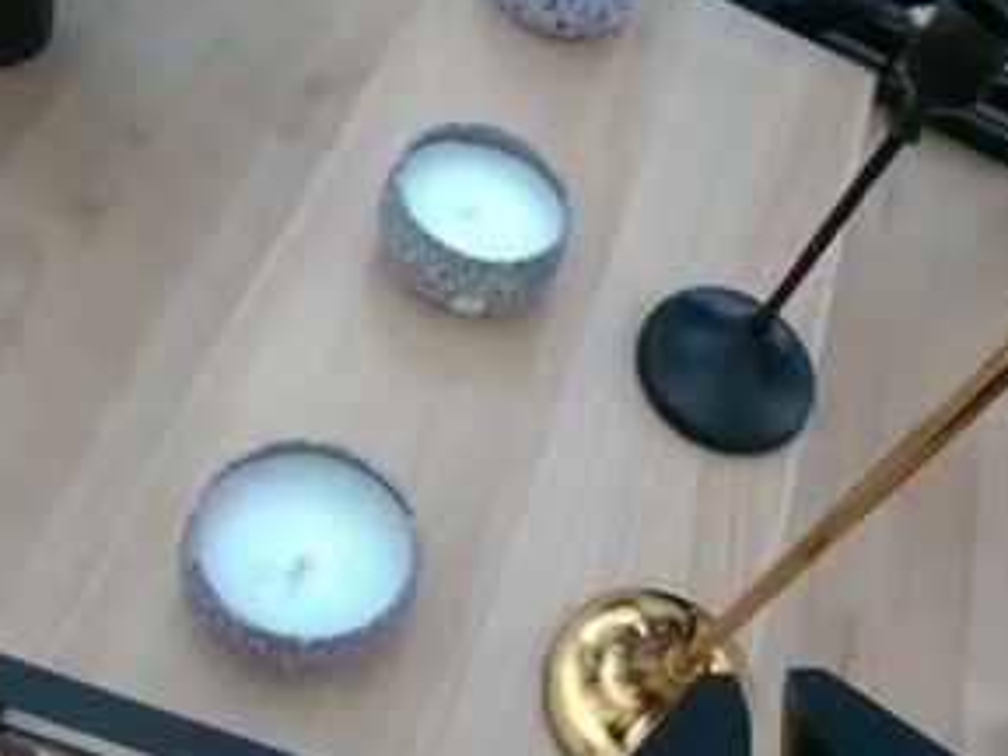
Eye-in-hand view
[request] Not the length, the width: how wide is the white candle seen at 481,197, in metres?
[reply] 0.057 metres
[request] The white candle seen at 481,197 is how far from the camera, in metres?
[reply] 0.377 metres
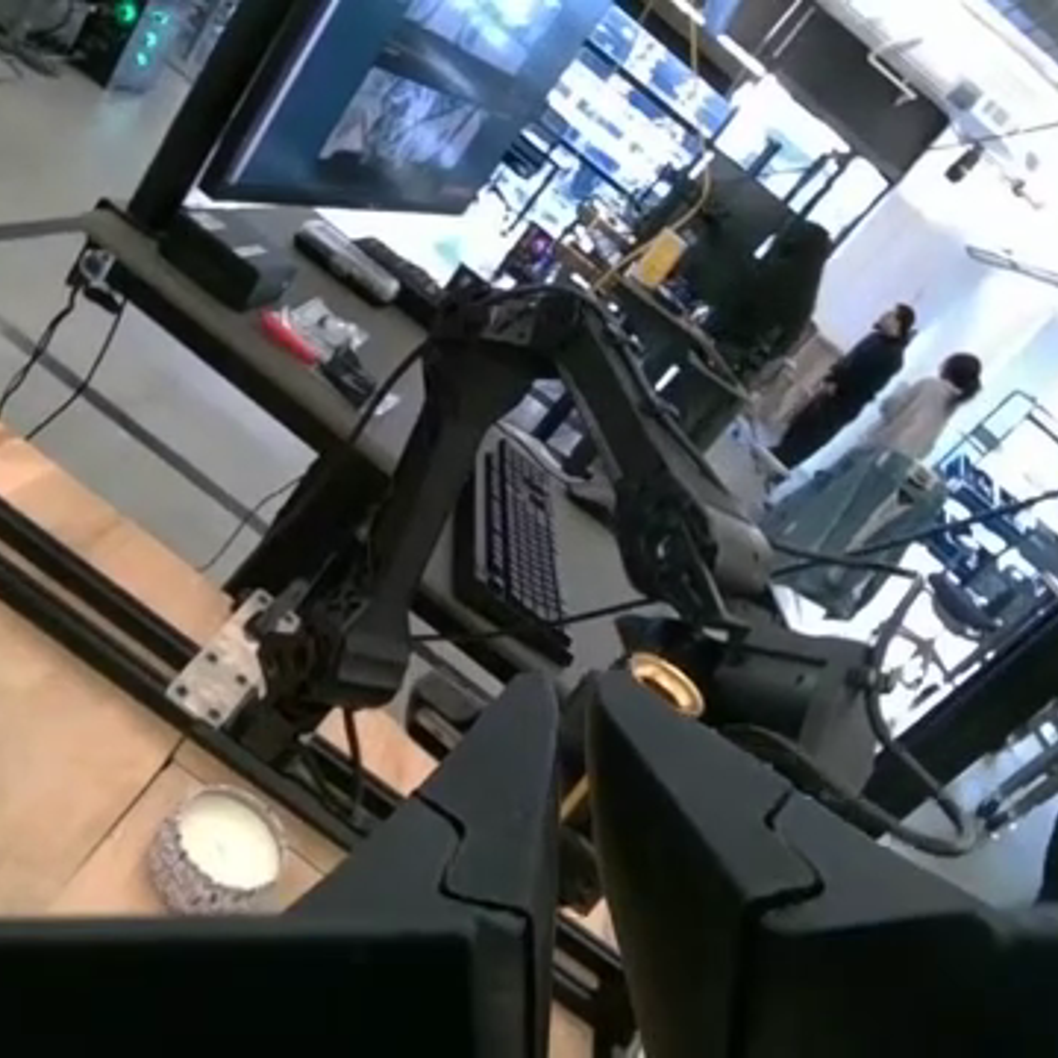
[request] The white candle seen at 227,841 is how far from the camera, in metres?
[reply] 0.455 metres
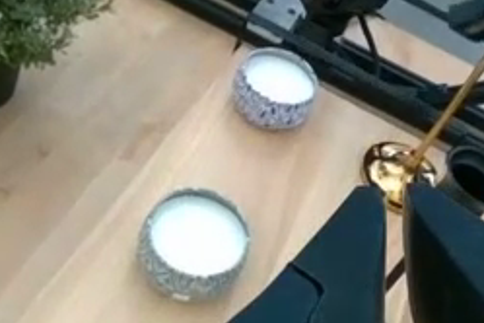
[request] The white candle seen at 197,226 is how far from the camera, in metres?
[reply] 0.364 metres
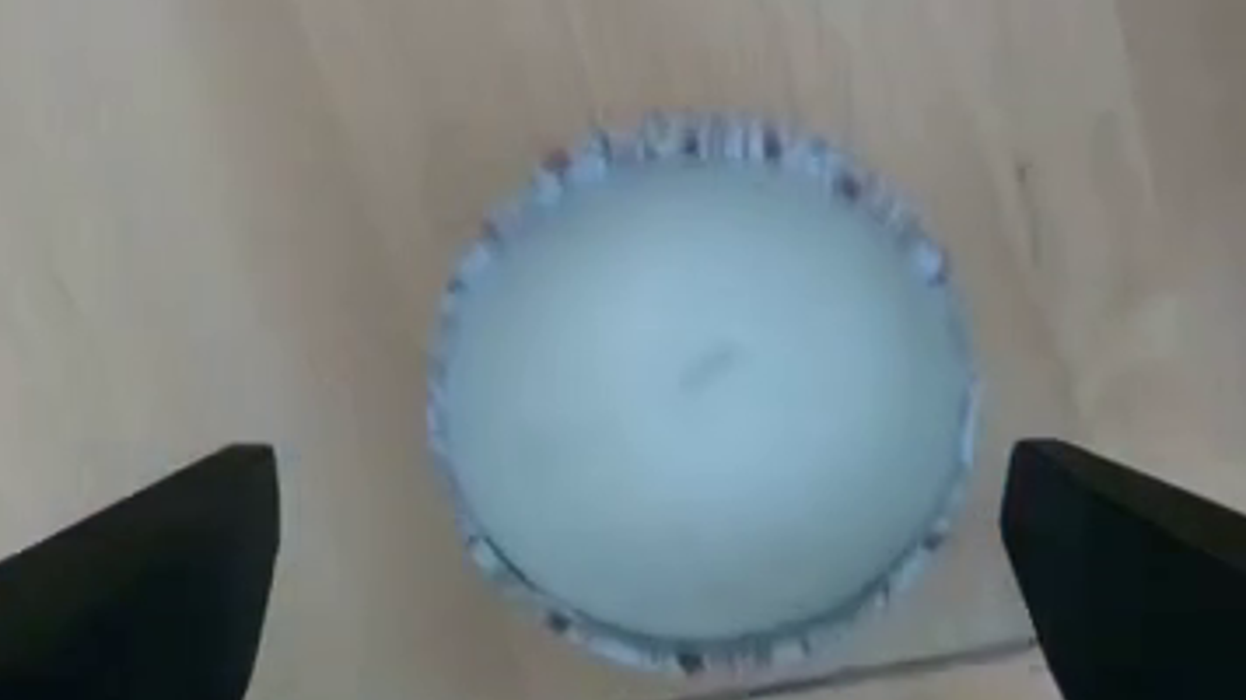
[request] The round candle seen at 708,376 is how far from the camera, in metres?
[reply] 0.122 metres
